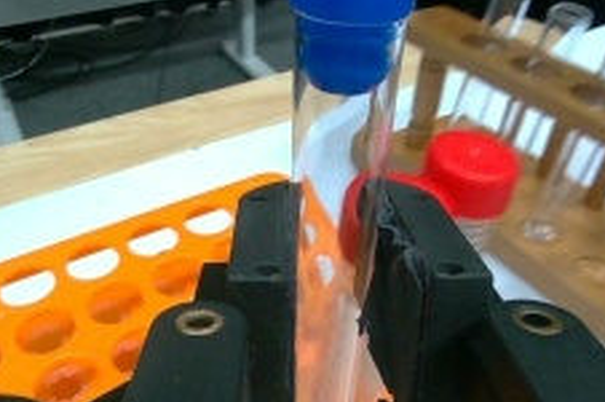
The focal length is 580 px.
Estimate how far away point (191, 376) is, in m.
0.06
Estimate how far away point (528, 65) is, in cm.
24.5
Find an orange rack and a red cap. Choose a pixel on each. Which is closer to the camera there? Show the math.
Orange rack: pixel (28, 328), depth ≈ 18.1 cm
Red cap: pixel (469, 162), depth ≈ 12.5 cm
Depths: 12.5 < 18.1
Closer: red cap
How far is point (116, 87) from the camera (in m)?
1.75
